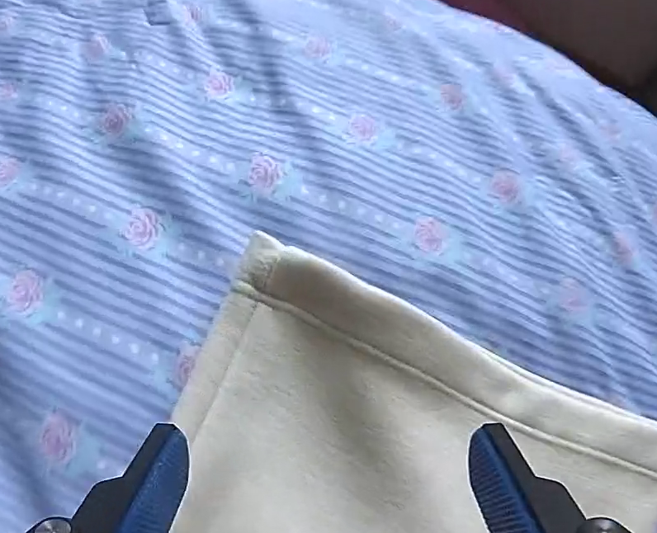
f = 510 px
**Find the depth of the spot at x=334, y=68.**
31.6 centimeters

**In this picture, how far from the camera is the spot at x=61, y=104?**
27.4 centimeters

**Work out how far the spot at x=158, y=1 is from the camera's viewpoint.**
32.6 centimeters

**Please compute the straight-line distance between the spot at x=158, y=1 and the spot at x=507, y=184.**
27.9 centimeters

**which of the spot at x=507, y=184 and the spot at x=134, y=389 does the camera see from farther away**
the spot at x=507, y=184

**What is the distance between the camera and the spot at x=528, y=158?**
31.0 centimeters

